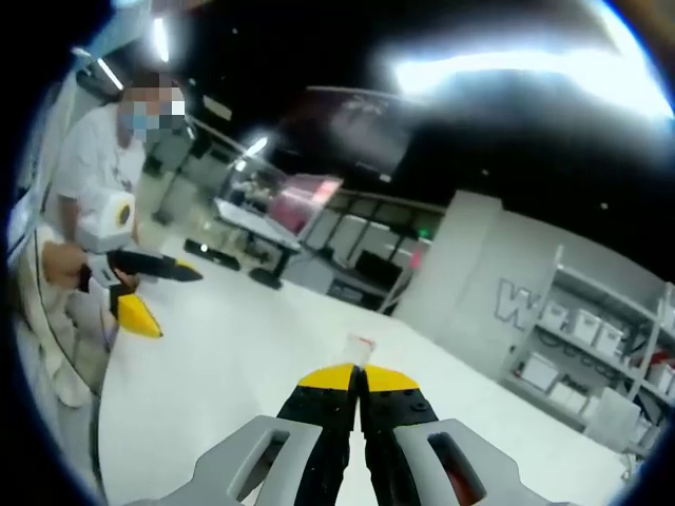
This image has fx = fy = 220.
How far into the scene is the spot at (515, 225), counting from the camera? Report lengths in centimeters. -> 246.4 cm.
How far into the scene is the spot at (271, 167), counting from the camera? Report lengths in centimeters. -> 399.9 cm.
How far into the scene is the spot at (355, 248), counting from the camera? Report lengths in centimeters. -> 456.9 cm.
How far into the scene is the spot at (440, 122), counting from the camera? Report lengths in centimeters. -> 225.1 cm.
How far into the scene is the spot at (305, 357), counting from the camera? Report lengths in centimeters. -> 34.7 cm.
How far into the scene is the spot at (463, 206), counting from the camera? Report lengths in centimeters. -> 287.9 cm.
